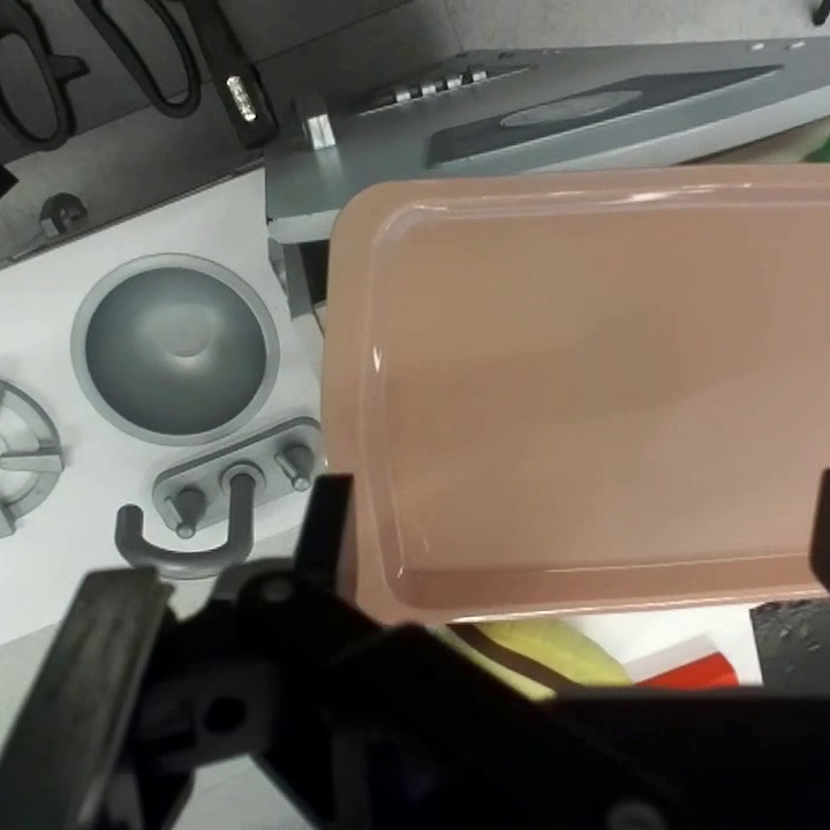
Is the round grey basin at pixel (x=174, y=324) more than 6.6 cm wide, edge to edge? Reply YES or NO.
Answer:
YES
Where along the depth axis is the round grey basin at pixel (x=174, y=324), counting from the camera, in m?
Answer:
0.697 m
